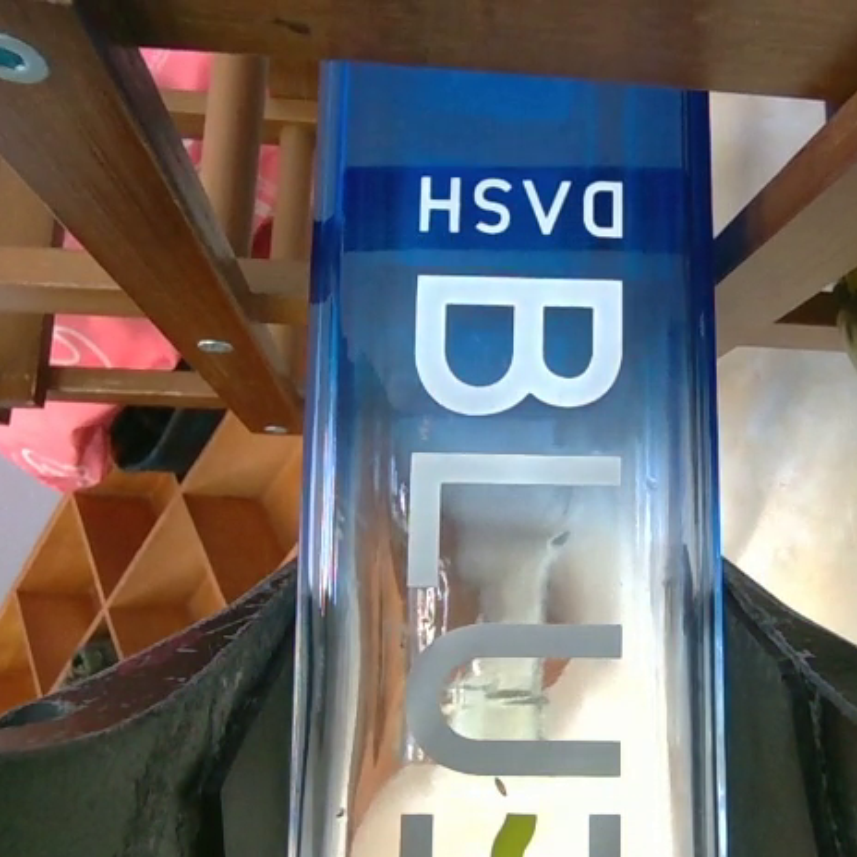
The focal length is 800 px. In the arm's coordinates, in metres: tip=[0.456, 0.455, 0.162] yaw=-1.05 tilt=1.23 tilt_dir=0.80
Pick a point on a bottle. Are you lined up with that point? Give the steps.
Bottle: pixel (508, 682)
Where the gripper would land if lowered straight down: (518, 558)
Error right in the image ~ 0.024 m
Error up in the image ~ -0.021 m
Image right, in the arm's axes = (cos(yaw), sin(yaw)) = (cos(-1.05), sin(-1.05)) = (0.498, -0.867)
Image up, in the arm's axes = (-sin(yaw), cos(yaw)) = (0.867, 0.498)
Move = error right * image right + error up * image up = 0.024 * (0.498, -0.867) + (-0.021) * (0.867, 0.498) = (-0.006, -0.031) m
New position = tip + move = (0.456, 0.455) + (-0.006, -0.031) = (0.450, 0.424) m
Distance to move = sqrt((-0.006)**2 + (-0.031)**2) = 0.032 m
Lined up (within 0.02 m)? 0.032 >= 0.02, so no
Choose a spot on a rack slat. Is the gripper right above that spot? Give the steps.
Rack slat: pixel (80, 128)
Where the gripper would land if lowered straight down: (518, 558)
Error right in the image ~ 0.003 m
Error up in the image ~ 0.040 m
Image right, in the arm's axes = (cos(yaw), sin(yaw)) = (cos(-1.05), sin(-1.05)) = (0.498, -0.867)
Image up, in the arm's axes = (-sin(yaw), cos(yaw)) = (0.867, 0.498)
Move = error right * image right + error up * image up = 0.003 * (0.498, -0.867) + 0.040 * (0.867, 0.498) = (0.036, 0.017) m
New position = tip + move = (0.456, 0.455) + (0.036, 0.017) = (0.492, 0.472) m
Distance to move = sqrt(0.036**2 + 0.017**2) = 0.040 m
Lined up (within 0.02 m)? 0.040 >= 0.02, so no
